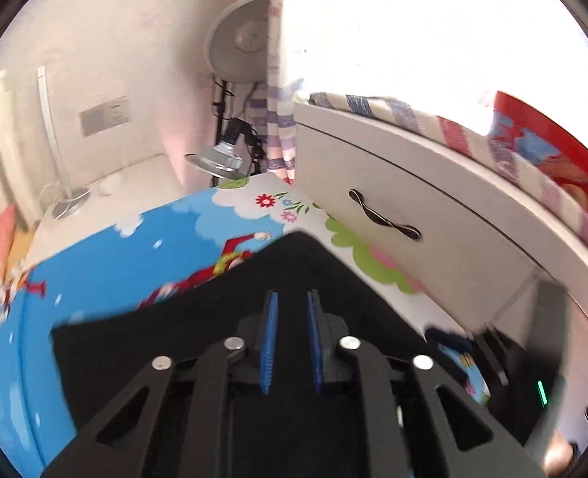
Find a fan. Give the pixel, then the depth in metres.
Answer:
(236,43), 0.457 metres

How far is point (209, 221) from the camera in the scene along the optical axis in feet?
1.241

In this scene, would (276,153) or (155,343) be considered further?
(276,153)

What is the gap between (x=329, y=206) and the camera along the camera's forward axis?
1.332ft

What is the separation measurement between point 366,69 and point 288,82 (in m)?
0.147

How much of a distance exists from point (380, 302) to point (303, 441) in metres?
0.127

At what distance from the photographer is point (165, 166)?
63.4 cm

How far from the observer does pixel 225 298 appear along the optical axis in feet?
0.622

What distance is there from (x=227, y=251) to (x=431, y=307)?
0.959ft

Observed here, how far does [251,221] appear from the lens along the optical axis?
0.384 meters

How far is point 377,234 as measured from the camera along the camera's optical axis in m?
0.337

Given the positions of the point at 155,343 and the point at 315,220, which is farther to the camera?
the point at 315,220

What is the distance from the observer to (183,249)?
1.077ft

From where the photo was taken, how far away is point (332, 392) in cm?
6.3

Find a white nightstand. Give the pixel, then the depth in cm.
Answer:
[97, 202], 48.7 cm

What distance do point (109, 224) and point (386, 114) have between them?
57.5cm

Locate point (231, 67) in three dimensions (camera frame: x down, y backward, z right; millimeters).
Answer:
(-452, -496, -164)

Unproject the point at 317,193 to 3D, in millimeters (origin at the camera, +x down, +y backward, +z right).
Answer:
(-82, -422, 43)
